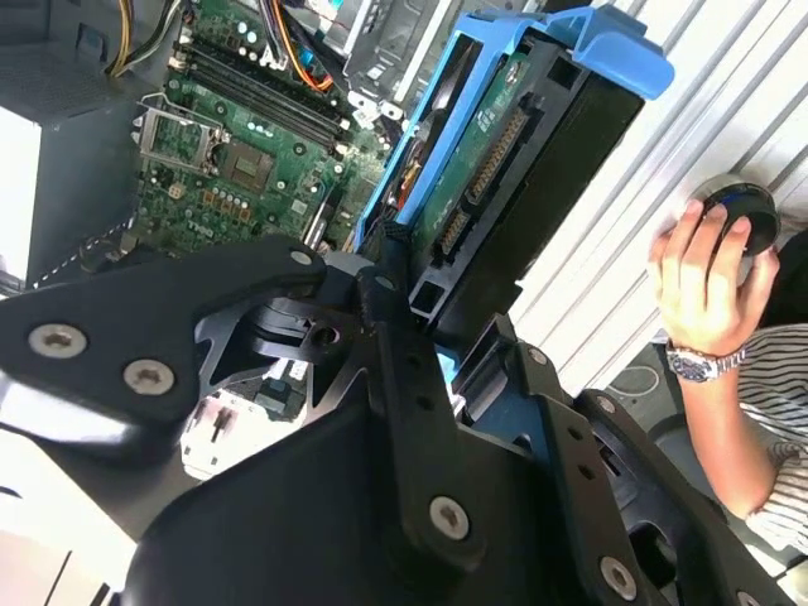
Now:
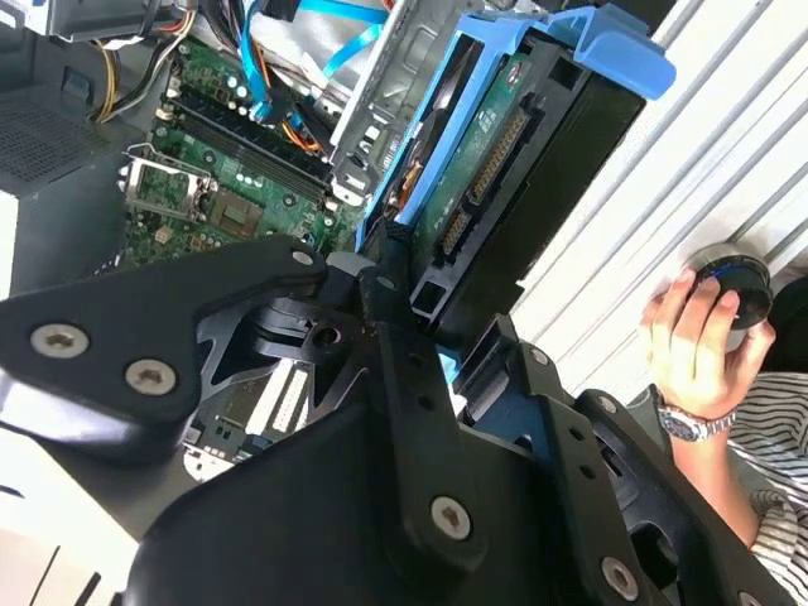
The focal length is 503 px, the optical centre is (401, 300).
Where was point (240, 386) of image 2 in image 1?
hidden
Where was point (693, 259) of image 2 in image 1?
[696, 193]
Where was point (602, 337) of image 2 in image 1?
[612, 281]
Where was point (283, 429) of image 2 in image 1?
[299, 377]
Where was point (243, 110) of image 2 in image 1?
[253, 55]
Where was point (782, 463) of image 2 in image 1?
[796, 421]
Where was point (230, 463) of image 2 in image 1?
[249, 401]
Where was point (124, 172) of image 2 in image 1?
[138, 123]
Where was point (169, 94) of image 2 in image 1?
[182, 40]
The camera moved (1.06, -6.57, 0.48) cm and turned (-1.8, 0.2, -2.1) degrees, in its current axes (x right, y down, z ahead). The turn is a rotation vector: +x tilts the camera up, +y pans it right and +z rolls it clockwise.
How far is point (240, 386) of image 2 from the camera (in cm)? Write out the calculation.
Match in image 1: hidden, so can't triangulate
Depth ≈ 46.8 cm
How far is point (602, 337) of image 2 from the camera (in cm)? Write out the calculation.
Match in image 1: (612, 281)
Lens distortion: small
Corrected for the turn = (612, 281) rotated by (1.8, -0.2, 2.1) degrees = (611, 273)
Shift in y = 273 - 337 = -64 px
Pixels from centre = 273 - 300 = -27 px
Depth = (focal length * move down - pixels from centre * move ahead) / shift = (503 * (-6.57) - (-27) * 0.48) / (-64) = (-3304.71 - (-12.96)) / (-64) = -3291.75 / (-64) = 51.4 cm
